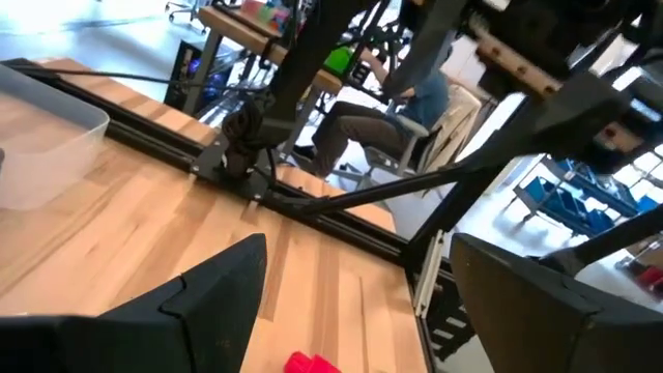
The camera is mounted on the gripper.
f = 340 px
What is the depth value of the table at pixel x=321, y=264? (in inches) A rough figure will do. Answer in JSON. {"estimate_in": 21}
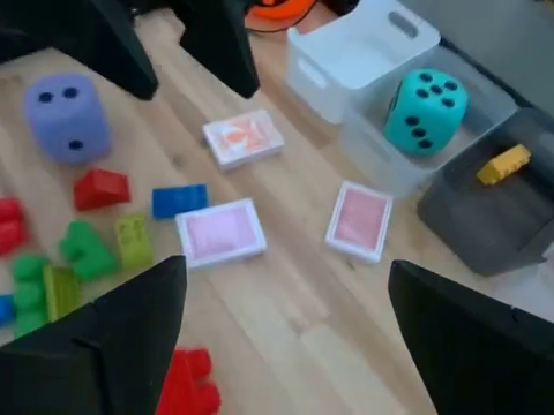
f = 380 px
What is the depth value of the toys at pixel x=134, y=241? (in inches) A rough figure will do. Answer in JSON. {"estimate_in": 16}
